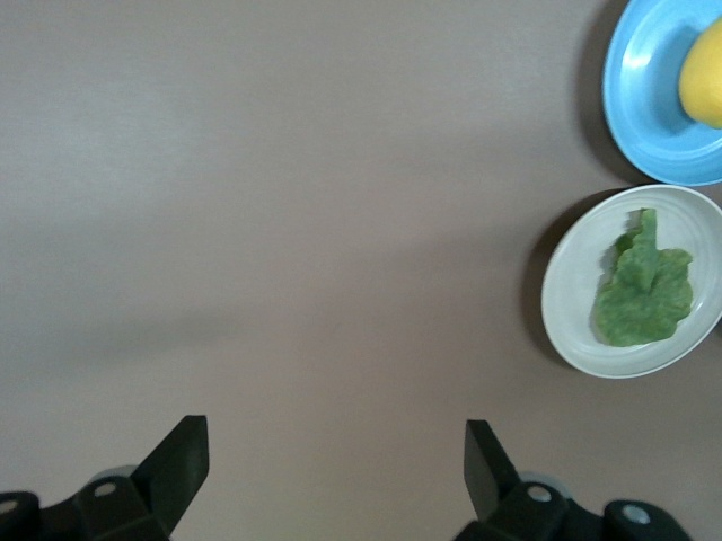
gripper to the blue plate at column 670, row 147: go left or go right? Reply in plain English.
The answer is right.
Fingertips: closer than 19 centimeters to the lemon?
no
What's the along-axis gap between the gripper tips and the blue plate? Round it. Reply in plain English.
25 centimeters in the pointing direction.
